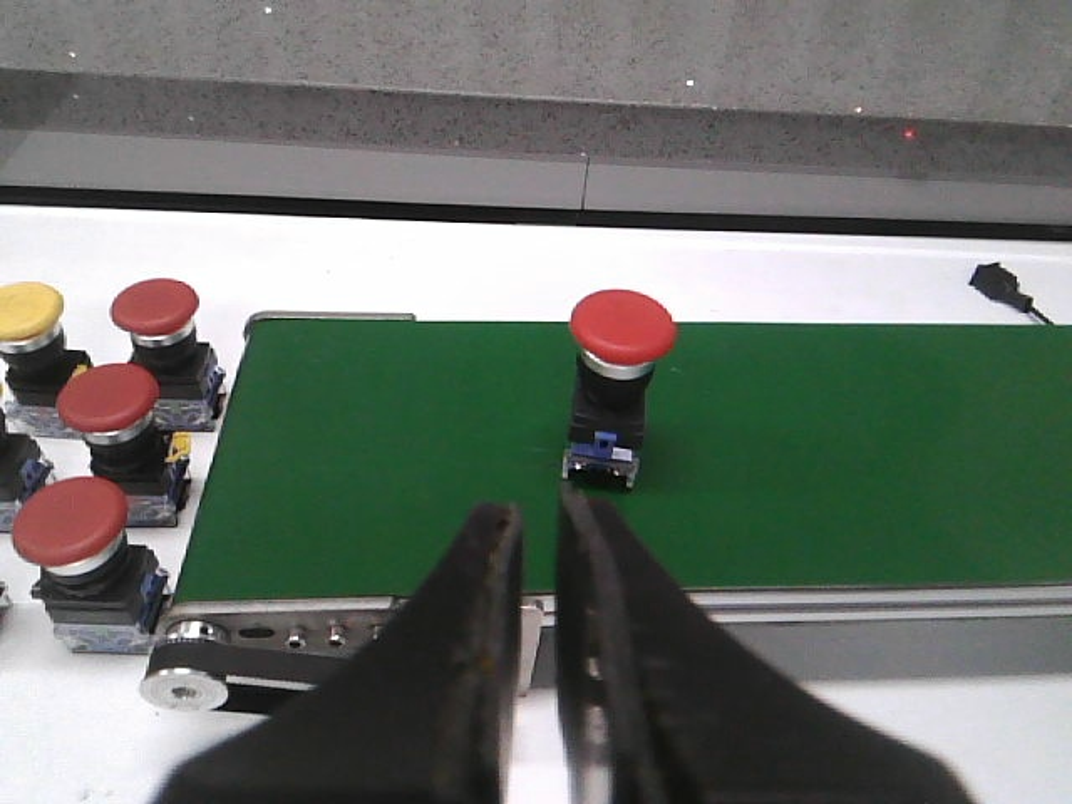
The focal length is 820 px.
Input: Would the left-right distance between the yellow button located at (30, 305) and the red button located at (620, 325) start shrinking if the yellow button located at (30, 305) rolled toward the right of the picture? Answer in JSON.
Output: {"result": "yes"}
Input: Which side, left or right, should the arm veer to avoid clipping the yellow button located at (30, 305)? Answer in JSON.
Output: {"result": "right"}
